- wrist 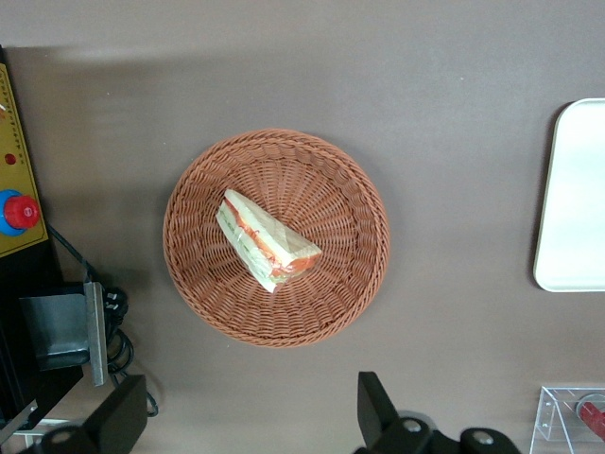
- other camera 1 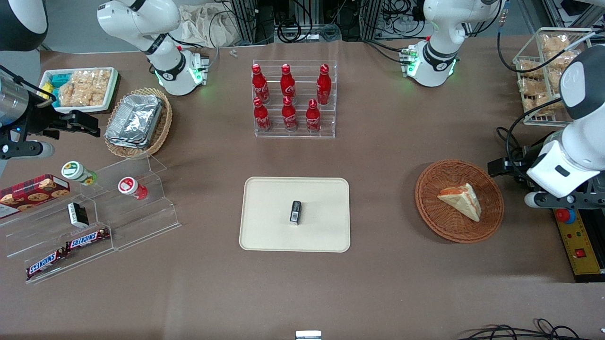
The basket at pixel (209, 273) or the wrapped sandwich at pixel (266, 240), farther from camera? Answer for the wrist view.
the basket
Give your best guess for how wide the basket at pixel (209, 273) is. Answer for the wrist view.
28.9 cm
